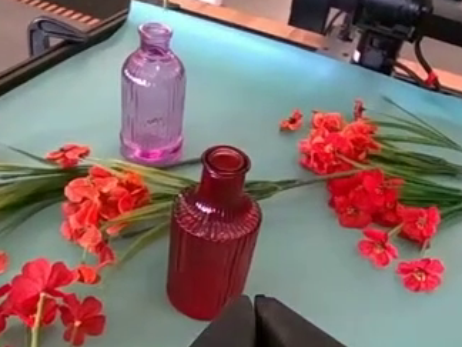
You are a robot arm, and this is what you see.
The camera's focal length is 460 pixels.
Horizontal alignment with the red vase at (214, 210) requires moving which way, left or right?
Left
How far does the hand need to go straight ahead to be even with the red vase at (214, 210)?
17.7 centimeters
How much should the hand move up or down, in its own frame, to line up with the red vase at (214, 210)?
Down 2.8 centimeters
